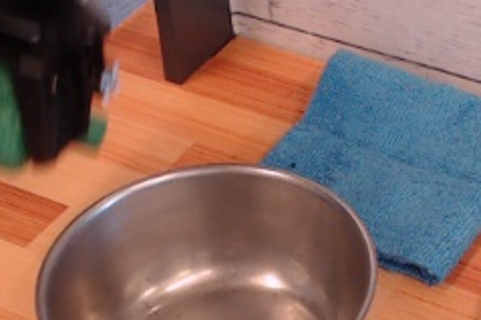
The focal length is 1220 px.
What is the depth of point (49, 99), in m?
0.42
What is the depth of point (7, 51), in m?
0.43
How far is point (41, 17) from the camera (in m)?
0.41
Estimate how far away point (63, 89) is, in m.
0.42
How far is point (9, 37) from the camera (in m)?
0.43
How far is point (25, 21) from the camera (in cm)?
40.6
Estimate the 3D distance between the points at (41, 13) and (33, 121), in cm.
4.1
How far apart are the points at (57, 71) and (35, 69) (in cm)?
0.7
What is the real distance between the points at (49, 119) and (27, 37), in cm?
3.0
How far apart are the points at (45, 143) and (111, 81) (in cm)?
3.6
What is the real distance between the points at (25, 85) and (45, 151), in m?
0.03
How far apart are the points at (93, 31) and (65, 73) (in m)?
0.02
